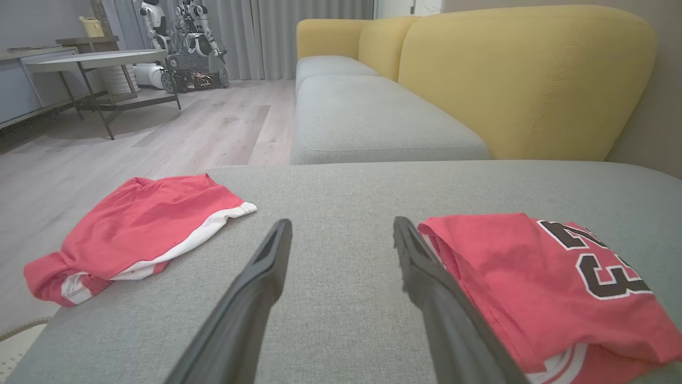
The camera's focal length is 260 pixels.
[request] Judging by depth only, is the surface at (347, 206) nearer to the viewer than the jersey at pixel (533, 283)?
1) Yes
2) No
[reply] 2
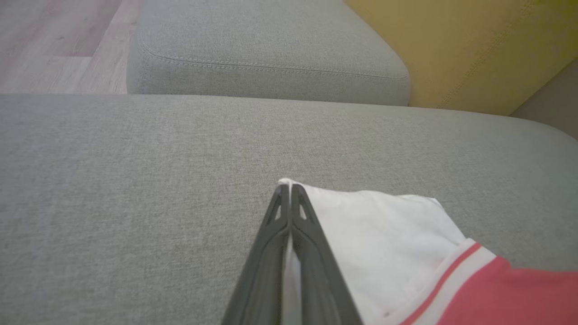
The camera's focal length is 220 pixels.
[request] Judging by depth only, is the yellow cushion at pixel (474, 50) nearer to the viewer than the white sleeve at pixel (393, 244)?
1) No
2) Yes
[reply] 1
